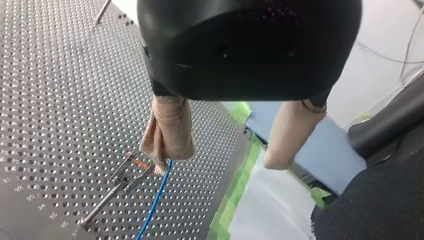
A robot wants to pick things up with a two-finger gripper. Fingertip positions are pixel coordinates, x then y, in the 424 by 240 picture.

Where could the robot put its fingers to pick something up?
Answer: [[106, 155], [152, 193]]

